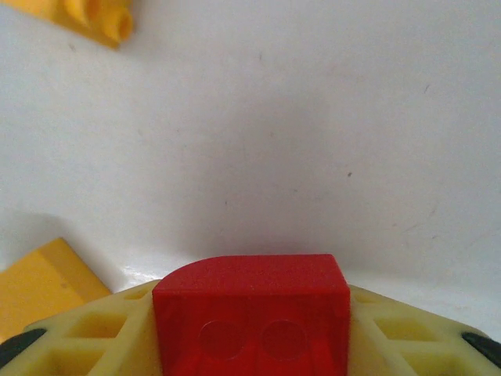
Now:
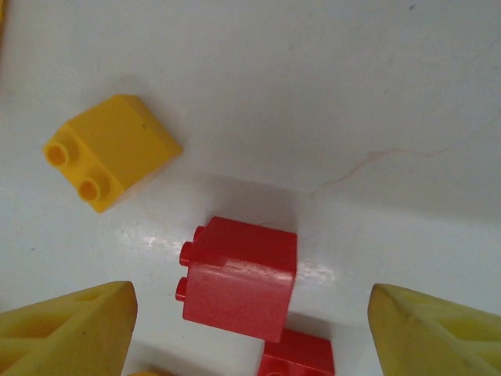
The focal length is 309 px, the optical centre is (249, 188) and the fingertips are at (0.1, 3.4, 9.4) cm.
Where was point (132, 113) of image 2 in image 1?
[51, 269]
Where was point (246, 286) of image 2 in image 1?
out of view
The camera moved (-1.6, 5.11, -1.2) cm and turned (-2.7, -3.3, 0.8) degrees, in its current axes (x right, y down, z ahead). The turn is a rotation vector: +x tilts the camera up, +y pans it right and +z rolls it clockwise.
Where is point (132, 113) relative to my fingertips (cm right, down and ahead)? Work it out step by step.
Match in image 1: (51, 269)
Lens distortion: small
Without the rotation = (51, 269) rotated by (2.7, 3.3, -0.8) degrees = (78, 254)
Parallax in y = 254 - 113 = 141 px
Pixels from centre = 254 - 188 = 66 px
Depth = (focal length * move down - pixels from centre * move ahead) / parallax = (309 * 5.11 - 66 * (-1.2)) / 141 = (1578.99 - (-79.2)) / 141 = 1658.19 / 141 = 11.8 cm
Right of the camera = (x - centre x) * depth / focal length = (132 - 249) * 11.8 / 309 = -4.5 cm
Down from the camera = (y - centre y) * depth / focal length = (113 - 188) * 11.8 / 309 = -2.9 cm
Offset = (right, down, depth) - fingertips = (-4.5, -2.9, 11.8) - (0.1, 3.4, 9.4) = (-4.6, -6.3, 2.4) cm
Between the fingers? no
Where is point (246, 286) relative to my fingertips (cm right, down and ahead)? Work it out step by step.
Match in image 1: out of view, so can't triangulate
Estimated depth ≈ 10.8 cm
Right of the camera = (x - centre x) * depth / focal length = (246 - 249) * 10.8 / 309 = -0.1 cm
Down from the camera = (y - centre y) * depth / focal length = (286 - 188) * 10.8 / 309 = 3.4 cm
Offset = (right, down, depth) - fingertips = (-0.1, 3.4, 10.8) - (0.1, 3.4, 9.4) = (-0.2, 0.0, 1.4) cm
Between the fingers? maybe
